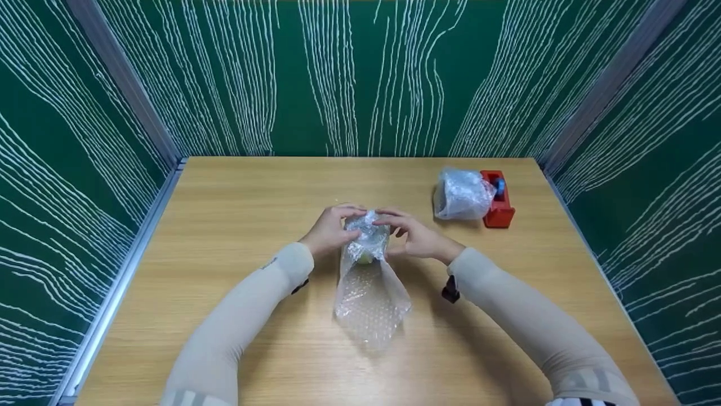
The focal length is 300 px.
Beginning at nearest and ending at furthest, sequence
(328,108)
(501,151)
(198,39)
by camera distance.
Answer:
(198,39)
(328,108)
(501,151)

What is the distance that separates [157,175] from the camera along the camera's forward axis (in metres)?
0.92

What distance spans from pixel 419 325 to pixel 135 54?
90.4cm

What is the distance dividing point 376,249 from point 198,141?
0.68 metres

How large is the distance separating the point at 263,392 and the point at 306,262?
0.25 meters

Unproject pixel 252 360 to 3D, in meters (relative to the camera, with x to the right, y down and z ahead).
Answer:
(-0.184, 0.301, 0.579)

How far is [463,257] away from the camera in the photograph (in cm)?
52.6

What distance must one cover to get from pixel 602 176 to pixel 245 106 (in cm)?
97.3

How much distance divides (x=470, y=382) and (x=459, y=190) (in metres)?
0.40

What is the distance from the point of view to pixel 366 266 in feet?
2.32

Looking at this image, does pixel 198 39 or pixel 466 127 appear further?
pixel 466 127

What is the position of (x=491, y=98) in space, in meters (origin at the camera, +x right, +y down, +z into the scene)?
(0.392, -0.286, 0.801)

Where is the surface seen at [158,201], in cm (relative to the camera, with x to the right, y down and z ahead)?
(-55.5, -1.1, 87.7)

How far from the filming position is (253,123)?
0.87 meters

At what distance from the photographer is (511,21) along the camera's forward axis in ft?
2.13

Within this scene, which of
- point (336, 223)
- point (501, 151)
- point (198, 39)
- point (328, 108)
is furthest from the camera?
point (501, 151)

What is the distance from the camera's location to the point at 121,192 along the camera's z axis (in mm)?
756

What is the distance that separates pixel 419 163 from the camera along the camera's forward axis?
92.8cm

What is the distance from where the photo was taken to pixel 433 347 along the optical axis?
1.965 feet

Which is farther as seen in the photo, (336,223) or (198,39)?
(198,39)

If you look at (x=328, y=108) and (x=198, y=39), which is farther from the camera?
(x=328, y=108)

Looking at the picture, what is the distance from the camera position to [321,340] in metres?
0.60

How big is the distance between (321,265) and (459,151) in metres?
0.57
